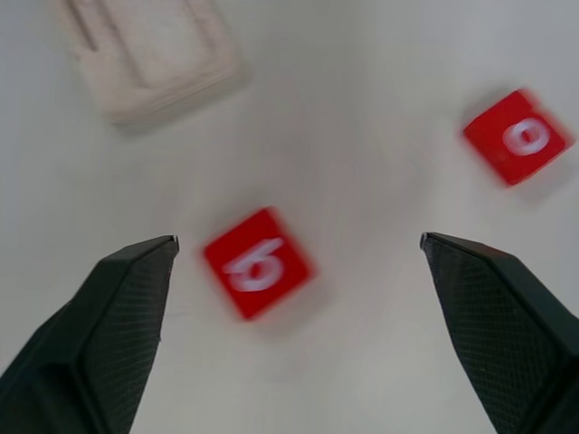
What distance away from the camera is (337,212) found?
5.88 inches

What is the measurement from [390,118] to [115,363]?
0.142 m

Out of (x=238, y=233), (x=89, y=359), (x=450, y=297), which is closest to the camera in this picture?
(x=89, y=359)

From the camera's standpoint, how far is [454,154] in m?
0.156

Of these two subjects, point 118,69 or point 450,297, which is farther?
point 118,69

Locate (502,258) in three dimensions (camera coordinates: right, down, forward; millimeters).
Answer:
(46, 9, 75)

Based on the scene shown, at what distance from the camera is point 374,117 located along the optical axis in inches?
6.31

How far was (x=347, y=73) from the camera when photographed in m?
0.165

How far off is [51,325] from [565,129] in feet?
0.639

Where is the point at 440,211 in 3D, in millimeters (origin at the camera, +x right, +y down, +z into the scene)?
(67, -2, 152)

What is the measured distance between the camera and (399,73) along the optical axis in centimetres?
16.5

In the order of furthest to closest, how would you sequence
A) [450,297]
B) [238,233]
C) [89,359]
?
1. [238,233]
2. [450,297]
3. [89,359]

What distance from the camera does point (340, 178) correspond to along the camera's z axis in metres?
0.153

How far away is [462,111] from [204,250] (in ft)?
0.420

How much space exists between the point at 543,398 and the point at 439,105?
0.434ft

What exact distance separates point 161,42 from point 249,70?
3.8 centimetres

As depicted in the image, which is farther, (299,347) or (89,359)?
(299,347)

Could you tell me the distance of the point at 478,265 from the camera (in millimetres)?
76

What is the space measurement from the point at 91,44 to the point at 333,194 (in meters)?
0.116

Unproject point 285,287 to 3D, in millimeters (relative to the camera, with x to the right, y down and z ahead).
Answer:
(0, 25, 129)

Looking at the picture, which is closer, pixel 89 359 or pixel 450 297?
pixel 89 359

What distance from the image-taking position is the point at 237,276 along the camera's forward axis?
0.425 ft

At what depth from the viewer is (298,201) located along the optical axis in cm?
14.9
